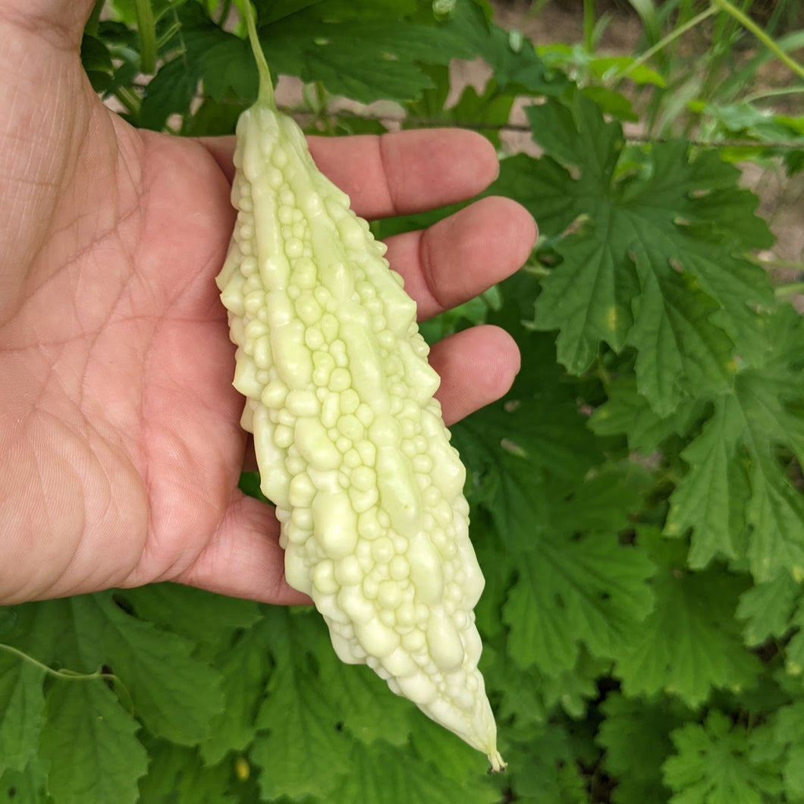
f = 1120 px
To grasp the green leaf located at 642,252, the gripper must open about 7.9 cm.
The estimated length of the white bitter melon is 16.1 cm.
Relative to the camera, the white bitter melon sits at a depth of 22.5 cm.
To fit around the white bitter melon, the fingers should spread 3.8 cm.
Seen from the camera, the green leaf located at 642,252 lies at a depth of 26.8 cm.
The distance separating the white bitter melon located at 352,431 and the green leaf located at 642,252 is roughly 9.0 cm.
